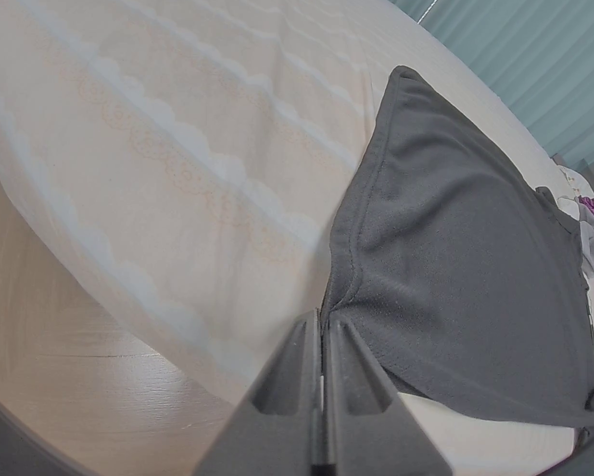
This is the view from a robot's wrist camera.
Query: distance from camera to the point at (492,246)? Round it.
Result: 20 cm from the camera.
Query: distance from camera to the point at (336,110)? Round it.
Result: 20 cm from the camera.
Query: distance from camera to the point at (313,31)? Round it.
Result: 26 cm from the camera.
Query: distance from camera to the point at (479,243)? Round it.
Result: 20 cm from the camera.
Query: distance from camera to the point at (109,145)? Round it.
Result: 11 cm from the camera.
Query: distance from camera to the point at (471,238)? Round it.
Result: 20 cm from the camera.
